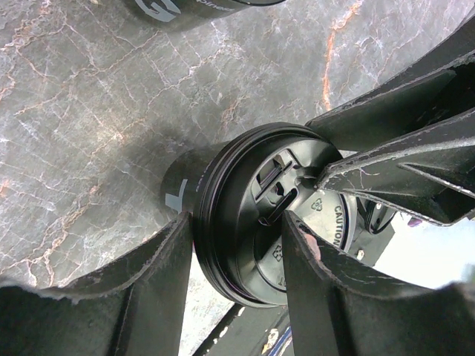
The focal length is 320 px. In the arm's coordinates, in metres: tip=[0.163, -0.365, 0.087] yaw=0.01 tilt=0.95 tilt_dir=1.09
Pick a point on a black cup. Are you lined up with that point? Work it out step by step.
Black cup: pixel (161, 16)
Where the gripper would land if lowered vertically: (235, 219)
Error right in the picture ≈ -0.016 m
Error up in the picture ≈ 0.104 m
Picture right, in the arm's axes = (cos(yaw), sin(yaw)) = (cos(0.01), sin(0.01)) = (1.000, 0.010)
Picture up, in the arm's axes = (-sin(yaw), cos(yaw)) = (-0.010, 1.000)
Move = error right × picture right + error up × picture up = -0.016 × (1.000, 0.010) + 0.104 × (-0.010, 1.000) = (-0.017, 0.104) m
Target = tip + move = (0.163, -0.365) + (-0.017, 0.104) = (0.146, -0.261) m
Length of the move = √((-0.017)² + 0.104²) = 0.105 m
Lined up (within 0.02 m)? 0.105 ≥ 0.02, so no
